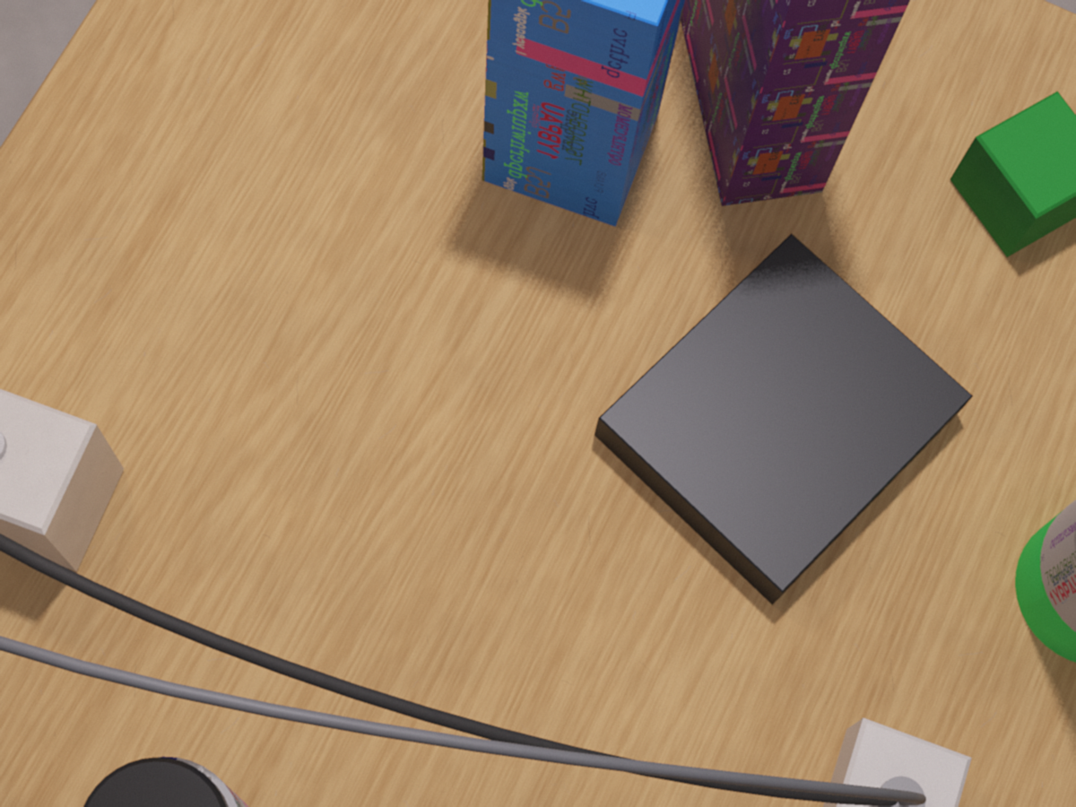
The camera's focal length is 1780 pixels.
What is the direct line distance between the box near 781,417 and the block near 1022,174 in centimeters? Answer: 17 cm
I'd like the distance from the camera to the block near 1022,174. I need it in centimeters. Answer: 88 cm
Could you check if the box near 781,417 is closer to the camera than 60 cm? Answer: No
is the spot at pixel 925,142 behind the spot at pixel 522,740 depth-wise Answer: Yes
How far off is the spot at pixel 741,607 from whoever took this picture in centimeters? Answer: 86 cm
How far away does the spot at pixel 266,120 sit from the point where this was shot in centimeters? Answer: 93 cm
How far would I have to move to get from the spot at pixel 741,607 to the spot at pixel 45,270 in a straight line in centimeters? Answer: 39 cm
